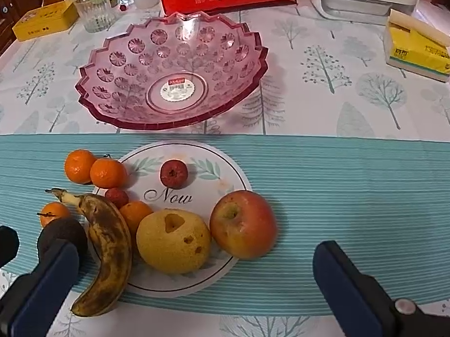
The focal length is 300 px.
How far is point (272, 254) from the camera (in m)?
0.30
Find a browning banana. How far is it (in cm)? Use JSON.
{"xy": [108, 232], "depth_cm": 28.3}
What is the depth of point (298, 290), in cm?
27.3
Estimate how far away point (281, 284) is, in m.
0.28
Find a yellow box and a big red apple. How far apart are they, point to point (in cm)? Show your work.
Yellow box: at (54, 18), depth ≈ 64.9 cm
Big red apple: at (244, 228), depth ≈ 26.5 cm
Gap across the image ≈ 58.9 cm
Depth gap = 64.9 - 26.5 = 38.4 cm
Distance = √(gap across the image² + depth gap²) = √(58.9² + 38.4²) = 70.3 cm
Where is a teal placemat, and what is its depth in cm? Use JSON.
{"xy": [415, 214], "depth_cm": 29.3}
